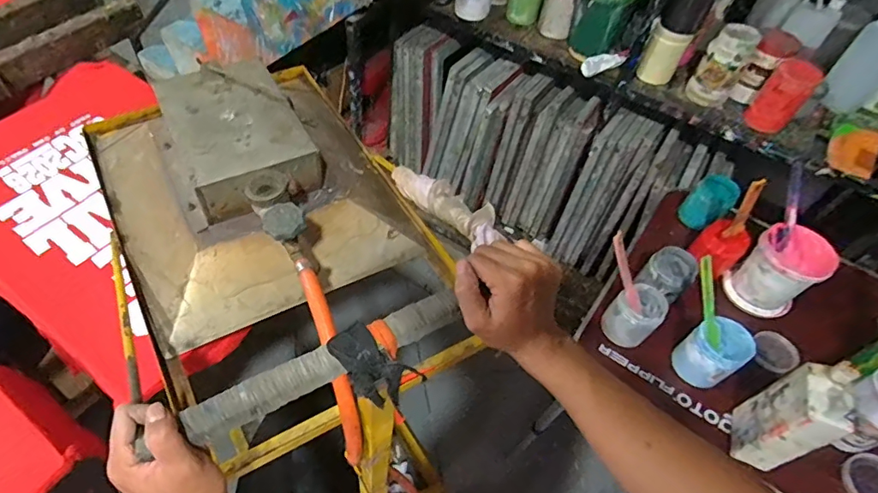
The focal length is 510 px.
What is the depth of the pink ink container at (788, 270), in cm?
99.9
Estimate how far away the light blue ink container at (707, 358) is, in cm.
89.9
